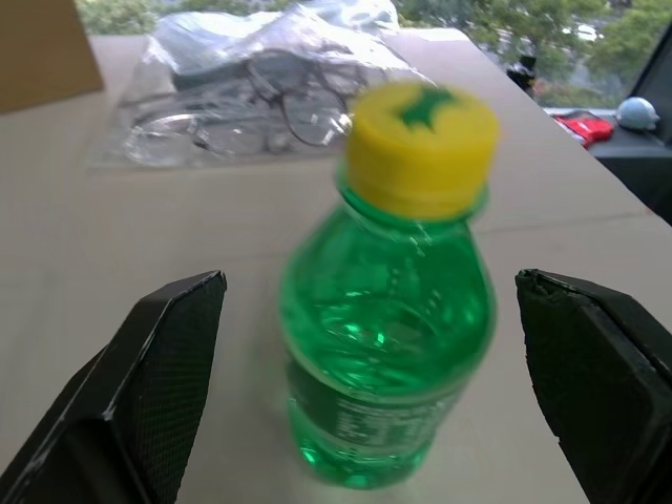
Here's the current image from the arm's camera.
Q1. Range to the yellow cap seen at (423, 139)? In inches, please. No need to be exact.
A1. 3 inches

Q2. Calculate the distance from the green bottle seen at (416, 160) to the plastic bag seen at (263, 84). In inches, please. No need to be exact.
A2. 13 inches

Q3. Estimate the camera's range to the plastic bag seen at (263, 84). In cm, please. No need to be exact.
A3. 37 centimeters

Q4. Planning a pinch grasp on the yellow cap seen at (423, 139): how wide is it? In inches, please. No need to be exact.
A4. 1 inch

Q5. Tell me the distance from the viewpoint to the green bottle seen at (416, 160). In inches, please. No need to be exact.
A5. 3 inches

